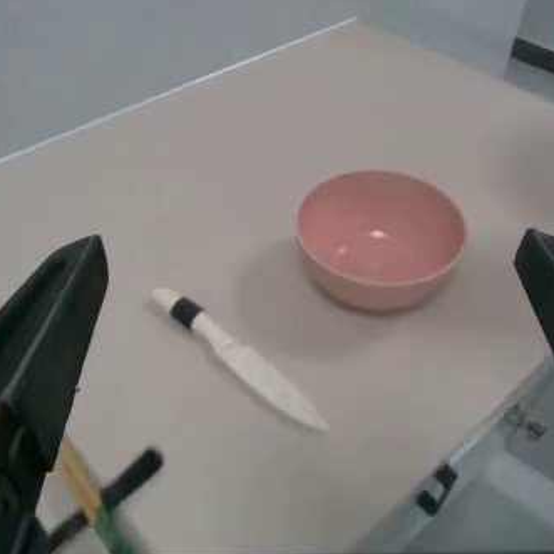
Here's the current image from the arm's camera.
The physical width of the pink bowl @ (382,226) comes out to one hundred forty-four millimetres.
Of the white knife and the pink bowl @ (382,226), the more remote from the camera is the pink bowl.
